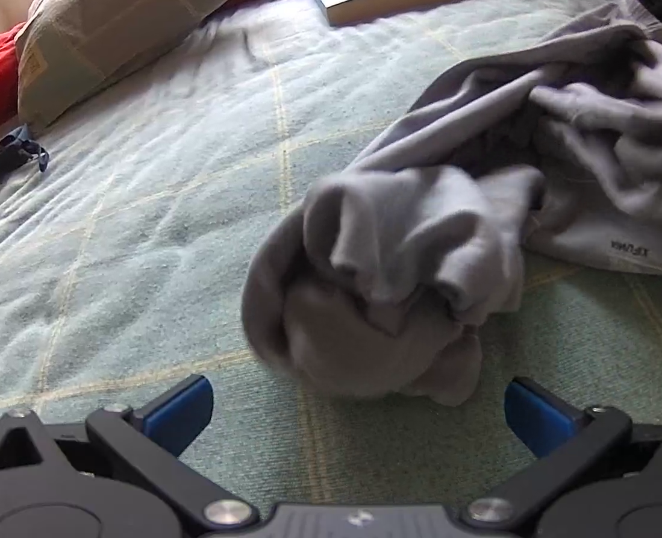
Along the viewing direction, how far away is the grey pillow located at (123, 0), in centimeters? 51.0 centimeters
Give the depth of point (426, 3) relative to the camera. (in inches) 18.0 inches
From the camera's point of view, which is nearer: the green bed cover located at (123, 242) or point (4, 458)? point (4, 458)
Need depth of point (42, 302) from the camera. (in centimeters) 26.8 centimeters
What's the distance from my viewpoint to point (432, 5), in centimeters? 44.6 centimeters
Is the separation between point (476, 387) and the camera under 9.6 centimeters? nope
